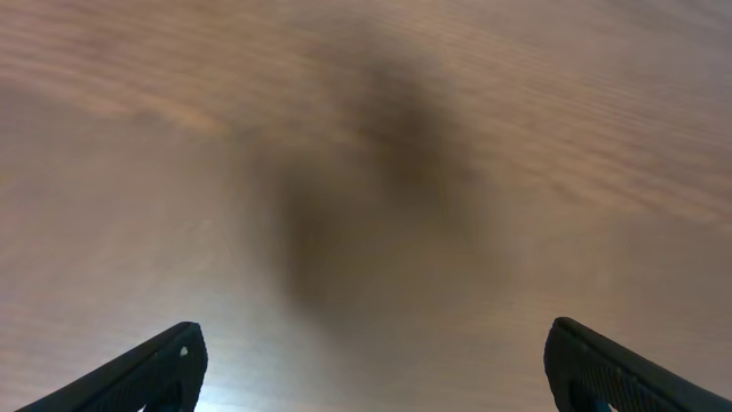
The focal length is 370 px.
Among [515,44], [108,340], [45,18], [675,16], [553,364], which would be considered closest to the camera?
[553,364]

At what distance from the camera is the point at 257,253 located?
23.2cm

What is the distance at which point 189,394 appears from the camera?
8.9 centimetres

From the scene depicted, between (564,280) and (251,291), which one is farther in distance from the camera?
(564,280)

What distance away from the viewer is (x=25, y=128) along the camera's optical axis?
0.219 meters

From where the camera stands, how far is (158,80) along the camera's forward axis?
243 millimetres

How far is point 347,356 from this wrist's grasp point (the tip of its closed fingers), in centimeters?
14.7

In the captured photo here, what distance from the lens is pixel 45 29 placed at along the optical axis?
23.5cm

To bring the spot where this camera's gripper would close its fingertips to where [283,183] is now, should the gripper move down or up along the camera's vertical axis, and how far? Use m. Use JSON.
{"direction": "up", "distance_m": 0.049}

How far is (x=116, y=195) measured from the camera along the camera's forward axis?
0.222 metres

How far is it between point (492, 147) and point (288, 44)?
171 millimetres

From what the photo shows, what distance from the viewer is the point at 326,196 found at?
0.819 ft

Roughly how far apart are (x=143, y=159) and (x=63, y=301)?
0.298 ft

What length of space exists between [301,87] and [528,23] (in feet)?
0.699

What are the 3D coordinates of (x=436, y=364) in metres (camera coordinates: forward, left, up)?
(0.239, -0.043, -0.102)

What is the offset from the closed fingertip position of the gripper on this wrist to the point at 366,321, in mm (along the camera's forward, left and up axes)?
(141, 1, -39)

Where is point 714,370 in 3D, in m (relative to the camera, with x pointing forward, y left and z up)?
(0.283, -0.265, -0.125)

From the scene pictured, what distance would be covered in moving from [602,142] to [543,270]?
128mm

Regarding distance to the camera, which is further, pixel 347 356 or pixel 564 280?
pixel 564 280

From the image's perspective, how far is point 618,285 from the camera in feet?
0.925

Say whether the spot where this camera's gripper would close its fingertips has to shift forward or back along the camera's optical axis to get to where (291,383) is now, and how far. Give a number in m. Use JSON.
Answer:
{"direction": "forward", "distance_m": 0.124}

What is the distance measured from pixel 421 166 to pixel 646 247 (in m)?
0.197

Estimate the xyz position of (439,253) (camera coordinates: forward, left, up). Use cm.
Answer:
(25.7, -4.9, -3.2)

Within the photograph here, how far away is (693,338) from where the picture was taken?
0.937ft

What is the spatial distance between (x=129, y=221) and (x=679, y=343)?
39.8 centimetres

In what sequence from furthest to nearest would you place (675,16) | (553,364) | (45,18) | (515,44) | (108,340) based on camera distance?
(675,16)
(515,44)
(45,18)
(108,340)
(553,364)

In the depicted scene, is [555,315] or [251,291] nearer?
[251,291]
